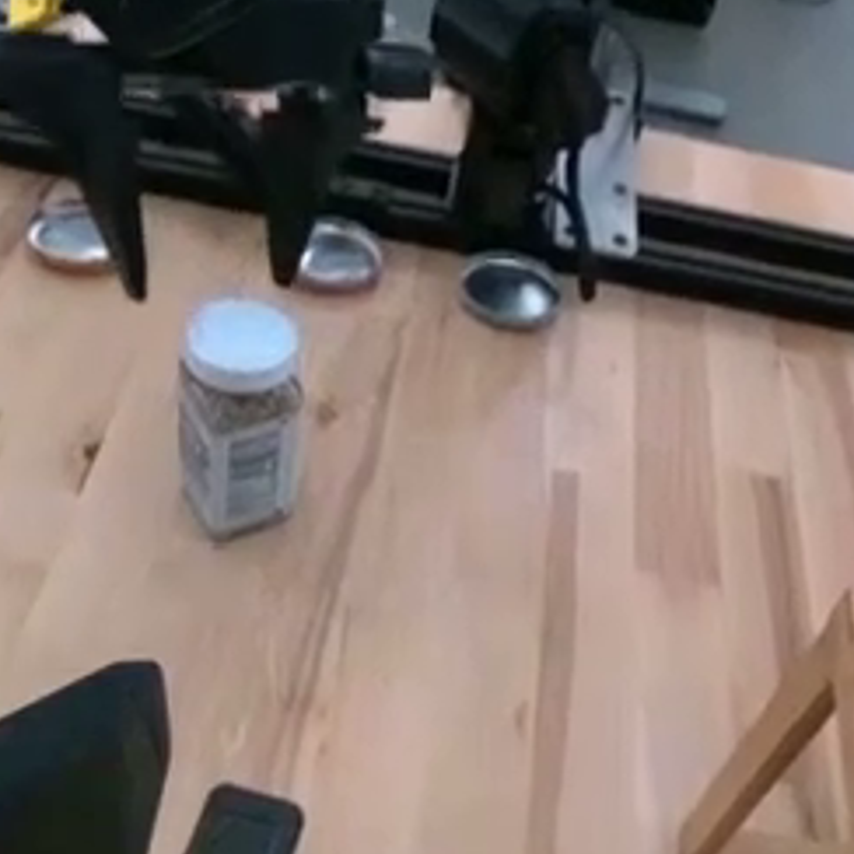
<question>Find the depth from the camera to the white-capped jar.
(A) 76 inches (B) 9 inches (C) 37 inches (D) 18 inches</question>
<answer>D</answer>
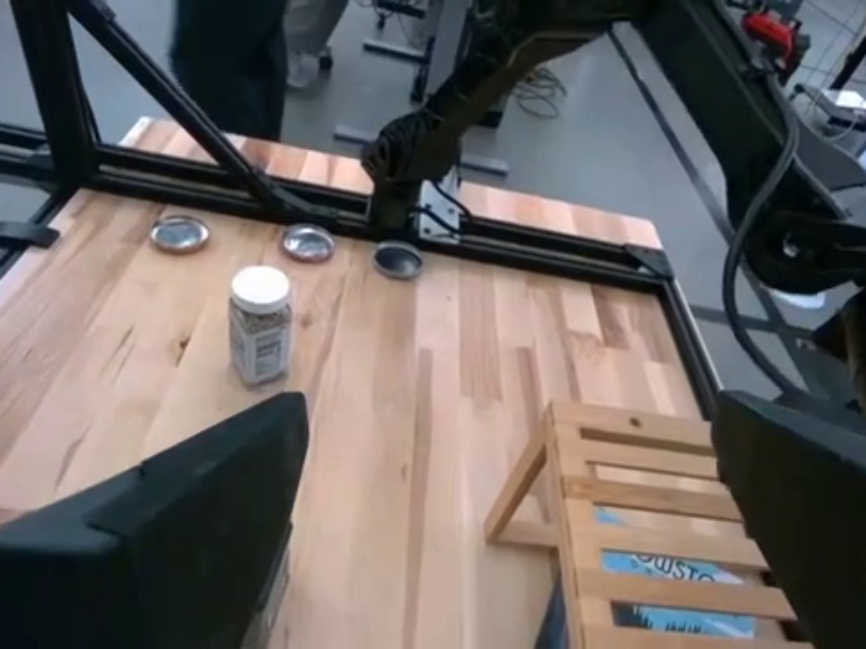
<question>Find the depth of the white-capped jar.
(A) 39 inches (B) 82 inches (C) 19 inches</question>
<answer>C</answer>
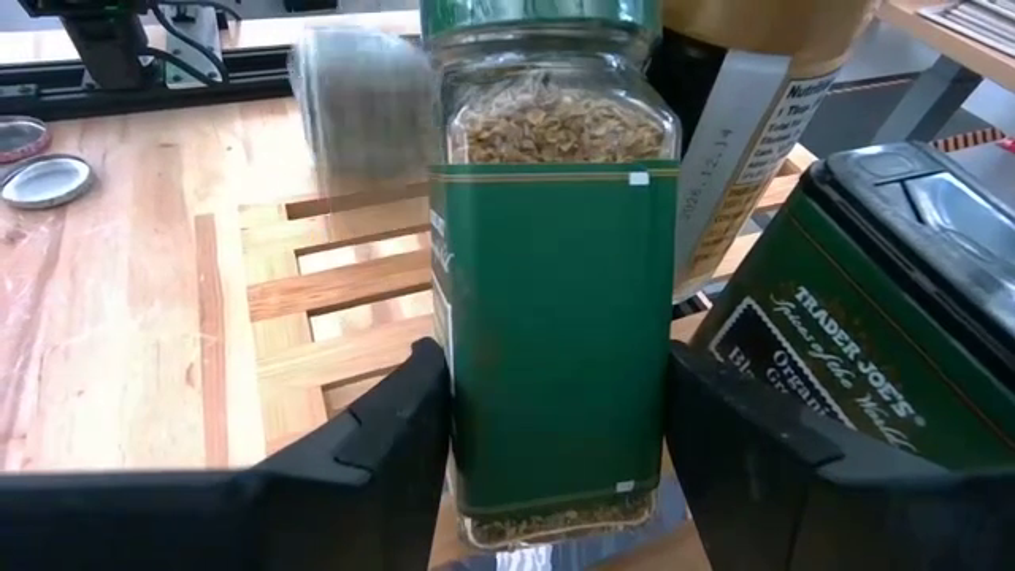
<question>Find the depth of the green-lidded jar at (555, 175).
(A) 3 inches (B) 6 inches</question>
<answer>A</answer>
